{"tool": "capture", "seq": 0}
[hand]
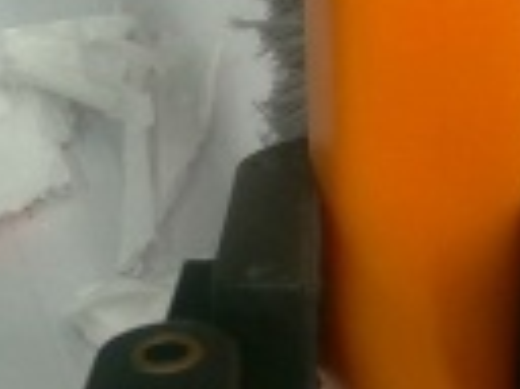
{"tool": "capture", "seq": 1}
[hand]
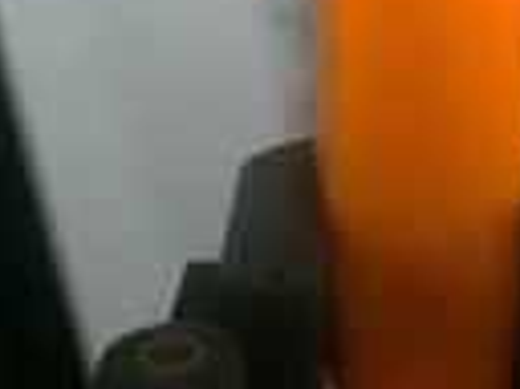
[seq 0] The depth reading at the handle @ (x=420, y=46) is 85 millimeters.
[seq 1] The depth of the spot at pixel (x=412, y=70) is 84 millimeters.
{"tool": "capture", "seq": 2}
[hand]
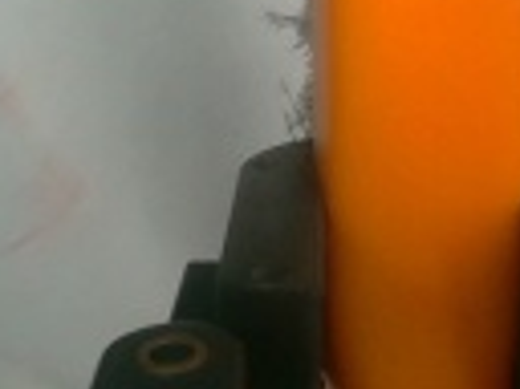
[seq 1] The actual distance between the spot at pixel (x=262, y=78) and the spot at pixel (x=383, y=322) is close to 90 millimeters.
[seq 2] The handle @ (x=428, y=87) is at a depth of 85 millimeters.
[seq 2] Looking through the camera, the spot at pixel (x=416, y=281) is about 89 millimeters away.
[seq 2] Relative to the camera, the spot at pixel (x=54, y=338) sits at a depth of 227 millimeters.
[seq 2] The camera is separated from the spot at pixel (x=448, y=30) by 84 millimeters.
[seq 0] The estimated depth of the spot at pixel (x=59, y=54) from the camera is 222 millimeters.
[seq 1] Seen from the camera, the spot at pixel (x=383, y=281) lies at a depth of 89 millimeters.
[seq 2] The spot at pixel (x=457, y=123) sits 86 millimeters from the camera.
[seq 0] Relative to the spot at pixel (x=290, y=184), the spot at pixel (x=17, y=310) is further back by 112 millimeters.
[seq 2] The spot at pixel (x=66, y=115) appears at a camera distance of 240 millimeters.
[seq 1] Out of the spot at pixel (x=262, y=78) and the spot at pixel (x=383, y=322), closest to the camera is the spot at pixel (x=383, y=322).
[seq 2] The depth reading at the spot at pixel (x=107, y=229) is 232 millimeters.
